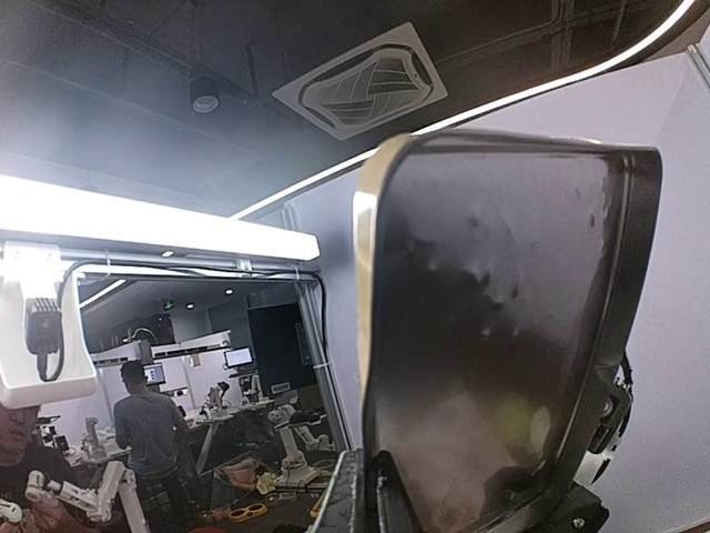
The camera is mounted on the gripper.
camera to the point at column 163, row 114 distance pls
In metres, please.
2.34 metres.
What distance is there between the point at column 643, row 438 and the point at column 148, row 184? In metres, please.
3.79 metres.
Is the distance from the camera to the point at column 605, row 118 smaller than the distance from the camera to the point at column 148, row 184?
Yes.
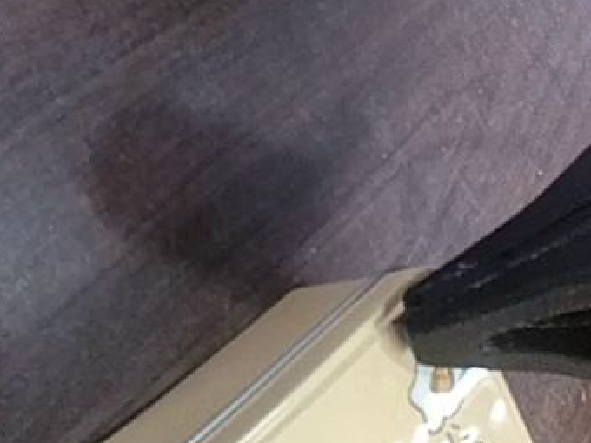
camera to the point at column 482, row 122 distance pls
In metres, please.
0.25 metres.
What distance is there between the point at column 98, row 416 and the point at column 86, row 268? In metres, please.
0.04 metres.
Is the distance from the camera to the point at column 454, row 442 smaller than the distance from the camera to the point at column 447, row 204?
Yes.
